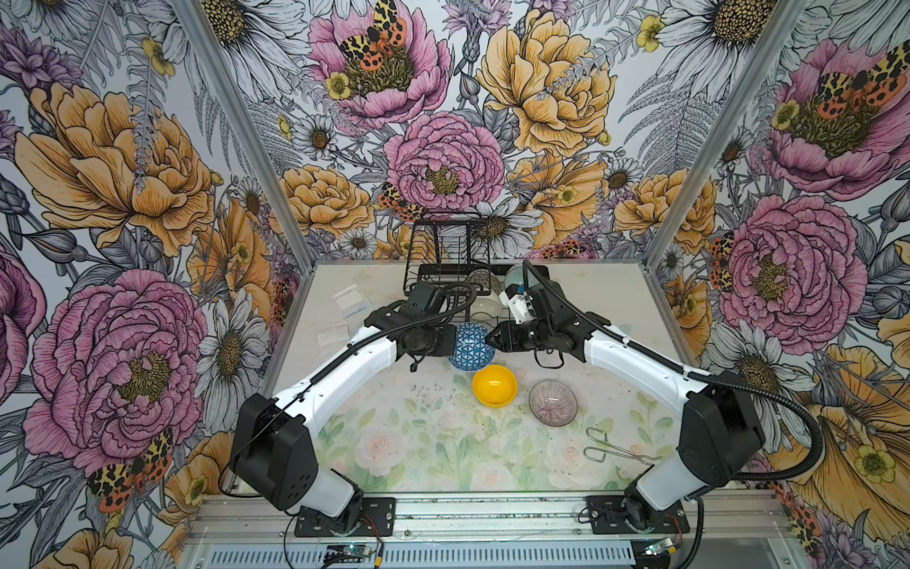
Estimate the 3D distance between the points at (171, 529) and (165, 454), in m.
0.153
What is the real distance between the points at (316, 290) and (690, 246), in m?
1.165
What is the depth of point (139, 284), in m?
0.626
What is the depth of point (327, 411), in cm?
47.6
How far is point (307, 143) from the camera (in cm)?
95.2
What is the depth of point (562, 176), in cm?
103.2
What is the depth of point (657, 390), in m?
0.511
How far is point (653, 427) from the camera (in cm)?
88.1
